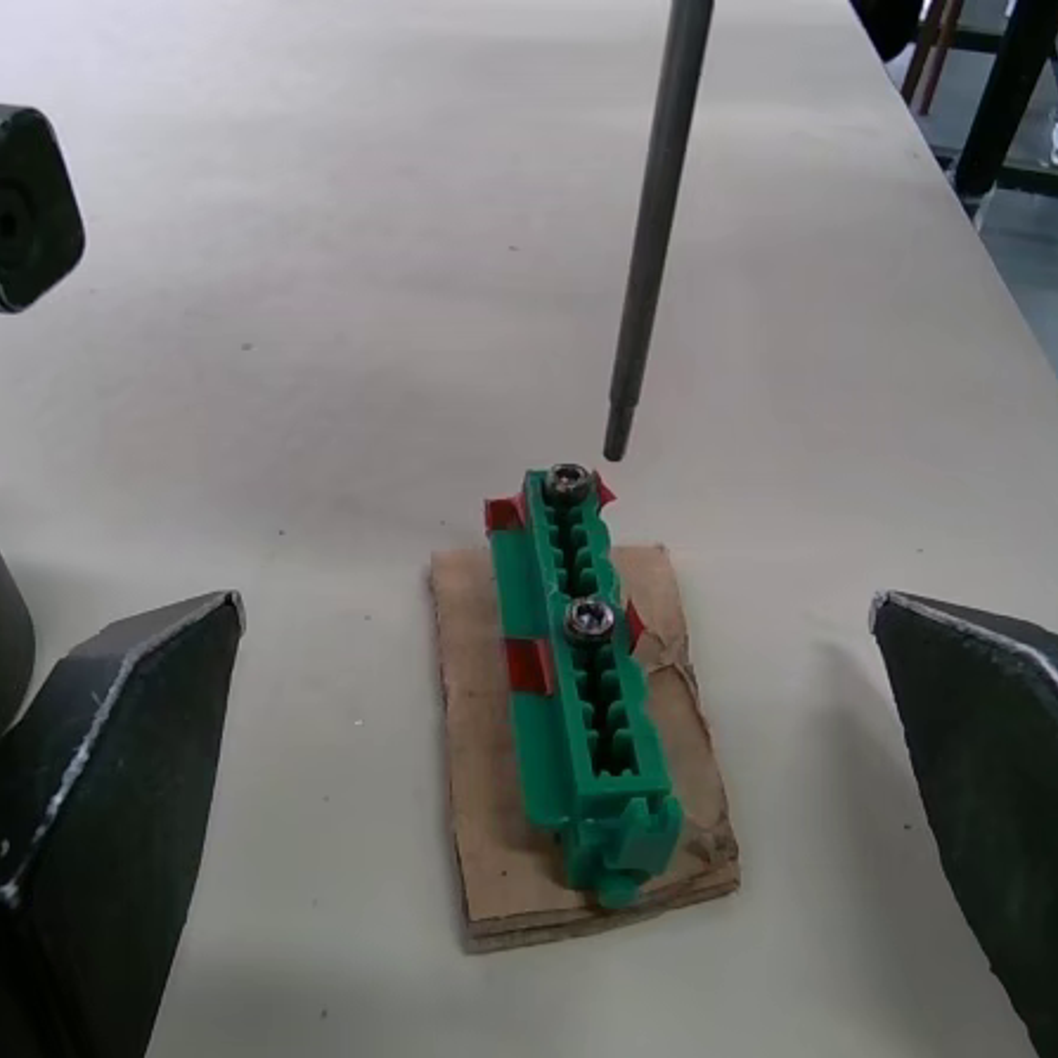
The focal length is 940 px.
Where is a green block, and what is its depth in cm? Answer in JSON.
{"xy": [595, 779], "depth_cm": 8.4}
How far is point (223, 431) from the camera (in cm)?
14.1
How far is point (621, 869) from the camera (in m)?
0.09
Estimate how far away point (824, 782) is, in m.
0.10
